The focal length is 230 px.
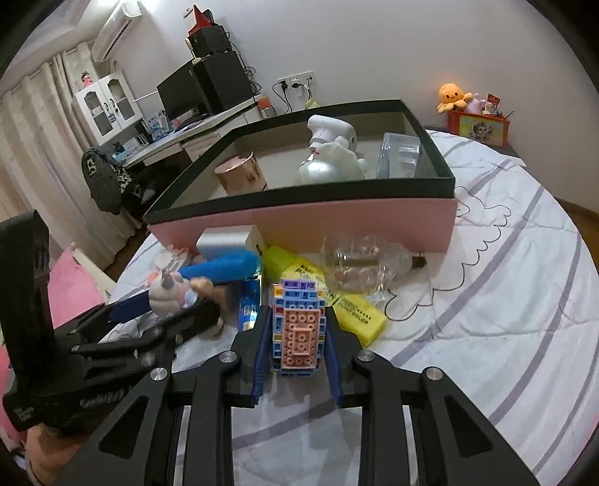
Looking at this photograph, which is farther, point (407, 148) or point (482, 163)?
point (482, 163)

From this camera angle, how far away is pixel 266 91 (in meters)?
1.202

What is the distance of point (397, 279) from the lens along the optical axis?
5.52 inches

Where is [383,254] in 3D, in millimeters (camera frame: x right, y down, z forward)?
(55, -2, 137)

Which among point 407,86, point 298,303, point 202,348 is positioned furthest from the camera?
point 407,86

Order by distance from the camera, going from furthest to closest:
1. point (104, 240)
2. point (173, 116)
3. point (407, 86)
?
point (104, 240) → point (173, 116) → point (407, 86)

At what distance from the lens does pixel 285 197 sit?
0.479 feet

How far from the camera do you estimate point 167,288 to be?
148 millimetres

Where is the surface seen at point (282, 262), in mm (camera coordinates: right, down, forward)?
(-9, 4, 164)

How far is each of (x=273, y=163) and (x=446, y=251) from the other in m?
0.255

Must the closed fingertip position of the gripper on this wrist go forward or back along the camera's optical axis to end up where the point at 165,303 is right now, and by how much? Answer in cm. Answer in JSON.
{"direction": "forward", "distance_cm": 2.2}

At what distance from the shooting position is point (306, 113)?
0.970 ft

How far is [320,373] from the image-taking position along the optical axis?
0.114m

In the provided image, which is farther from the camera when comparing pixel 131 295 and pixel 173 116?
pixel 173 116

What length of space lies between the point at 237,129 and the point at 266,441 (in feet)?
1.334

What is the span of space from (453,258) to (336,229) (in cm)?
8.7

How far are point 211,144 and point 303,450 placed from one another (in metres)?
1.254

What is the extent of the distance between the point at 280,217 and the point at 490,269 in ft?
0.506

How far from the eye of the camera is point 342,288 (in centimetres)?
13.5

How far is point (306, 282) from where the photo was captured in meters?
0.106

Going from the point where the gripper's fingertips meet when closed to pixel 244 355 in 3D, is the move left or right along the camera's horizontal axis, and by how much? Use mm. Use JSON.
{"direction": "left", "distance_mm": 20}

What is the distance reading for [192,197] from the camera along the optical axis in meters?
0.272

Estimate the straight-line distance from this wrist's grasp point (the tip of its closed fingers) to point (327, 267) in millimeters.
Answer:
37

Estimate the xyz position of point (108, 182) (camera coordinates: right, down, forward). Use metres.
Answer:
(-1.357, -0.535, 1.204)

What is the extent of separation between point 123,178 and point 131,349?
1.914 meters

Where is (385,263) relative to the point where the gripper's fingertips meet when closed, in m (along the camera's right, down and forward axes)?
(0.054, -0.033, 0.005)

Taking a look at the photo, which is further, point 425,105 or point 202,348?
point 425,105
